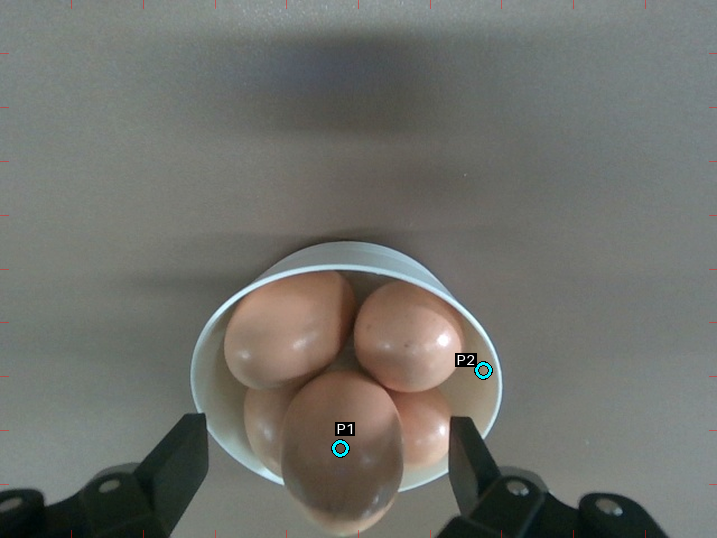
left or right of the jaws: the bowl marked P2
right
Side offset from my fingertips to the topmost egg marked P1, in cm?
0.4 cm right
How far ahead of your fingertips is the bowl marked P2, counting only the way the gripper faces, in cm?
0.6 cm
